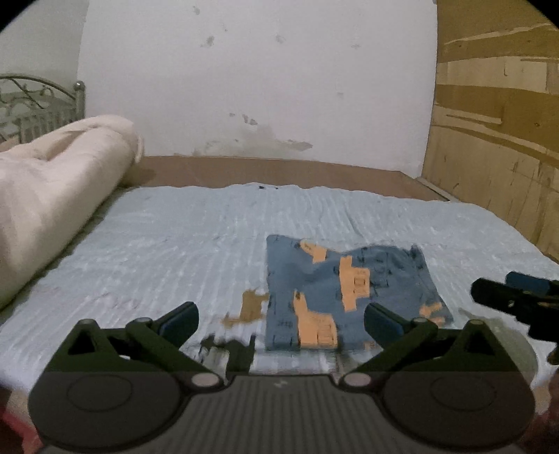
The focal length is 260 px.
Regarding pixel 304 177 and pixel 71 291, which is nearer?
pixel 71 291

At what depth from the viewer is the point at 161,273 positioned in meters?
0.341

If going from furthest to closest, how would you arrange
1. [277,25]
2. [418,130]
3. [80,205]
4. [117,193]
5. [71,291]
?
1. [418,130]
2. [277,25]
3. [117,193]
4. [80,205]
5. [71,291]

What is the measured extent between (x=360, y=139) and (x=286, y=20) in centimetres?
84.0

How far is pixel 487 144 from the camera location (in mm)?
848

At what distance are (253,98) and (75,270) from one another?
128.2 cm

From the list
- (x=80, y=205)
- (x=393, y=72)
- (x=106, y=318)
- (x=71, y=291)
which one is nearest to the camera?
(x=106, y=318)

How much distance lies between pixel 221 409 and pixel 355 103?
1.552 metres

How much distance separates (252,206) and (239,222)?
0.296 feet

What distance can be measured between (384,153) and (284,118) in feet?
2.088

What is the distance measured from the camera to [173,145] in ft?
4.526

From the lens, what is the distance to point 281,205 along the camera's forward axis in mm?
596

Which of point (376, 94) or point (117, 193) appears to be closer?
point (117, 193)

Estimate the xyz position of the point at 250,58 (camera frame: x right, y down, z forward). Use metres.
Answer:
(-0.173, -1.005, 1.157)

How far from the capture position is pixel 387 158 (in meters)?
1.441

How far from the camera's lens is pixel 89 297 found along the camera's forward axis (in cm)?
27.4

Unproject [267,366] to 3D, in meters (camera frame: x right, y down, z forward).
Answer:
(-0.013, 0.109, 0.209)

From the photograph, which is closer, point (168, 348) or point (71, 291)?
point (168, 348)

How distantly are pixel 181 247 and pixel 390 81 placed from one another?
1478 mm

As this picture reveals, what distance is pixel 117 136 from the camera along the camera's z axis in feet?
2.148

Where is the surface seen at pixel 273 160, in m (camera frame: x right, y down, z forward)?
(-0.047, -0.433, 1.334)

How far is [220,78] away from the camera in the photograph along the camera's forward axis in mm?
1207

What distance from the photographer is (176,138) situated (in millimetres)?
1362
